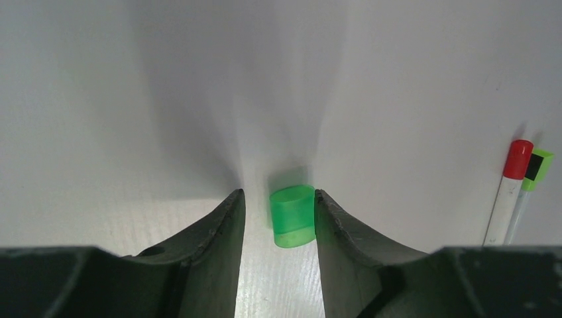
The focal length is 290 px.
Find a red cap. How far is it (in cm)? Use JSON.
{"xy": [518, 159], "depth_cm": 21.7}
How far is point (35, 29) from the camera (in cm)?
9.7
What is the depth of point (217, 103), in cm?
12.8
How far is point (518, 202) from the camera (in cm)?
24.6
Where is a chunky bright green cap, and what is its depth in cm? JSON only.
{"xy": [292, 216], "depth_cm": 15.3}
